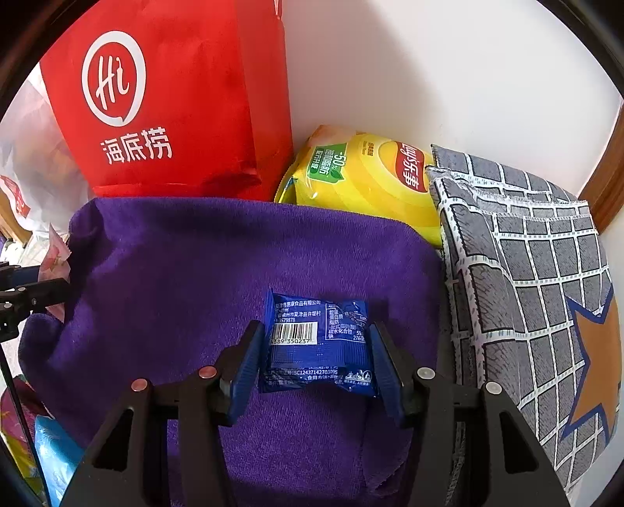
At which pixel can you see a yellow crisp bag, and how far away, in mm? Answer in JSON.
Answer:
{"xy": [371, 183], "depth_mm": 174}

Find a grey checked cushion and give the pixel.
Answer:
(527,273)

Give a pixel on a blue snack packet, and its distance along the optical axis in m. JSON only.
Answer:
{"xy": [318, 339], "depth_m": 0.104}

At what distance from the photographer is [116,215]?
180mm

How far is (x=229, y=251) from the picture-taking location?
17.6cm

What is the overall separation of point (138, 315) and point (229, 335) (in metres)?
0.083

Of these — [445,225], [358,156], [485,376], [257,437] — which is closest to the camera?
[485,376]

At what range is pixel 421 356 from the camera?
111mm

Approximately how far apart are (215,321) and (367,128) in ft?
0.739

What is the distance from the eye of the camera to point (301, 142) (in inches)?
9.27

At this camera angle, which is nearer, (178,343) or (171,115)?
(171,115)

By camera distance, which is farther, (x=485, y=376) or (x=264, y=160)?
(x=264, y=160)

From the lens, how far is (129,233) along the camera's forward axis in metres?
0.183

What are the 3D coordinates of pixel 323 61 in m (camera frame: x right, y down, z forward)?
(0.006, -0.188, 0.163)

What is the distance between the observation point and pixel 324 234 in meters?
0.166

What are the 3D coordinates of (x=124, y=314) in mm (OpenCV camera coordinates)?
(-154, 39, 145)

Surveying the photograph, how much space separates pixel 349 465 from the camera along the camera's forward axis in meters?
0.096

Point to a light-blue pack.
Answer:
(55, 449)

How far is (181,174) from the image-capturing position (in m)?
0.152

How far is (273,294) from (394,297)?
71mm

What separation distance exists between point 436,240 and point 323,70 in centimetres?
18.5
